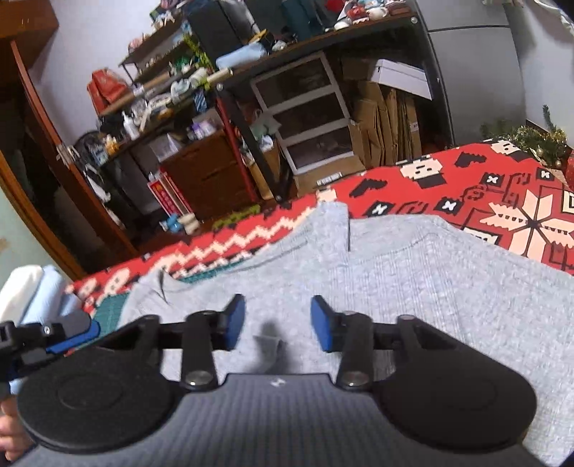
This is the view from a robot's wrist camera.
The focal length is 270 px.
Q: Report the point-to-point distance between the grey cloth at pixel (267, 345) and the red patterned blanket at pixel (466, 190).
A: Approximately 0.23 m
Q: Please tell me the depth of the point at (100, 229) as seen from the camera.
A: Approximately 2.28 m
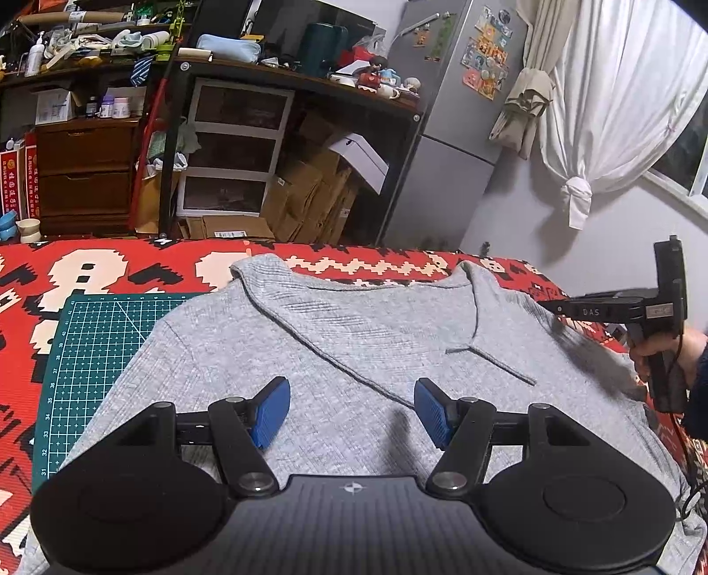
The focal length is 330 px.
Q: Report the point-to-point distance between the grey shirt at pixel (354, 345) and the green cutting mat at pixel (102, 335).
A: Approximately 0.16 m
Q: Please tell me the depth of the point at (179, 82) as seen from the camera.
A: Approximately 0.79 m
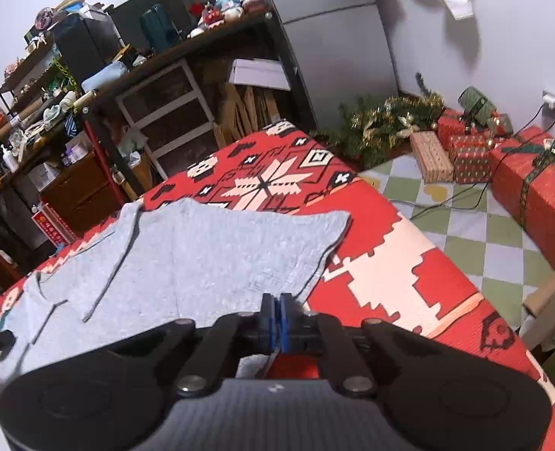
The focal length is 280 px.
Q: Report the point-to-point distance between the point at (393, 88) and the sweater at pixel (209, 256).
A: Approximately 1.51 m
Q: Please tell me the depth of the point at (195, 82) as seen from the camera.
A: Approximately 1.43 m
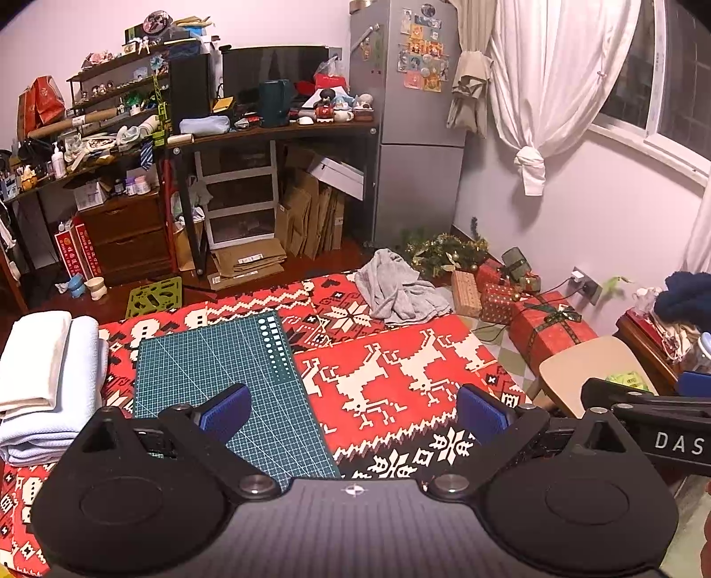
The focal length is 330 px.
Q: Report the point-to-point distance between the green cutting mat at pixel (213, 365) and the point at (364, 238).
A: Approximately 1.45 m
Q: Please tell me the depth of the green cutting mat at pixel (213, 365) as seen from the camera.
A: Approximately 0.54 m
